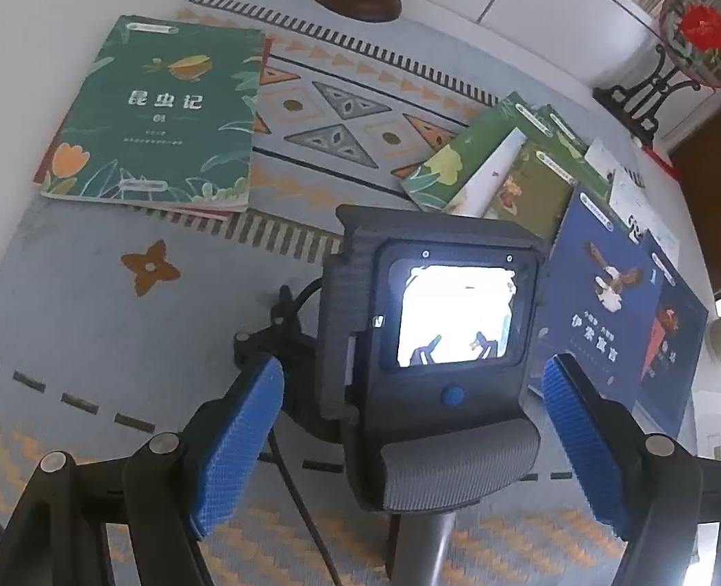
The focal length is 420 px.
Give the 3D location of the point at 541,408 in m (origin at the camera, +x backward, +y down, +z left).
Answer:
(-0.320, 0.100, -0.148)

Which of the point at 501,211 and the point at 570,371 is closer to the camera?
the point at 570,371

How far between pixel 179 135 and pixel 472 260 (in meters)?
0.251

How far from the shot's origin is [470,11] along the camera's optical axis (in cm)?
55.3

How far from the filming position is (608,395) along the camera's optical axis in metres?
0.332

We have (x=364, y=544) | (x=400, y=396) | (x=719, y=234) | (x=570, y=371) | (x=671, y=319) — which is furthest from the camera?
(x=719, y=234)

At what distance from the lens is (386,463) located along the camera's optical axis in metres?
0.159

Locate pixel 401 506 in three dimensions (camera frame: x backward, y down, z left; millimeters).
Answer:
(-157, 88, -15)

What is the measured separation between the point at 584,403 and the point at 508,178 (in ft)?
1.096

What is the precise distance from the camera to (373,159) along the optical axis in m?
0.365

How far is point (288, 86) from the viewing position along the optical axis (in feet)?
1.203

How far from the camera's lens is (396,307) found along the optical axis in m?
0.164

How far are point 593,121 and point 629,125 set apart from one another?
0.400 feet

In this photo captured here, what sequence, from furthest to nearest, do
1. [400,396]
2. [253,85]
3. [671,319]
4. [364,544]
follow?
[671,319], [253,85], [364,544], [400,396]

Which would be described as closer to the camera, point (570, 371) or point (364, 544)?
point (570, 371)

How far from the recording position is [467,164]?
380mm

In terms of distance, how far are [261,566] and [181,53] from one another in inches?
16.34

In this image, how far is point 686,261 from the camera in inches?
20.14

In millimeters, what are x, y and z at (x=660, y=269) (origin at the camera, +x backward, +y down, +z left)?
(-412, -19, -357)

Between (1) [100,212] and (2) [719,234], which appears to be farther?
(2) [719,234]

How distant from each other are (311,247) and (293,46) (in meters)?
0.244

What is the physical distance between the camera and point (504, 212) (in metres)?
0.360

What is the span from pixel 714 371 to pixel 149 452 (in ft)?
2.148
